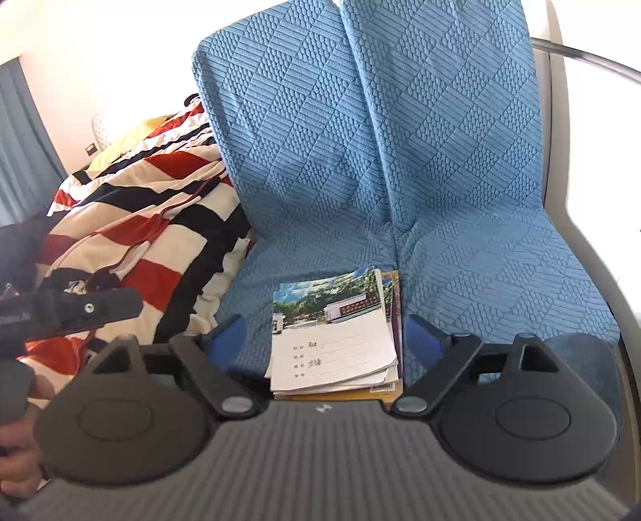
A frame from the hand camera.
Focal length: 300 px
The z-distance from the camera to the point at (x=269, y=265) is 66 centimeters.
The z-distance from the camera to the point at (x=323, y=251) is 65 centimeters.
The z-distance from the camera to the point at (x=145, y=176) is 71 centimeters.
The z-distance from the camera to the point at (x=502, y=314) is 40 centimeters.
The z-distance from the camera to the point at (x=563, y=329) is 33 centimeters.
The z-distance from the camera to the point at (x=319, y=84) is 52 centimeters.
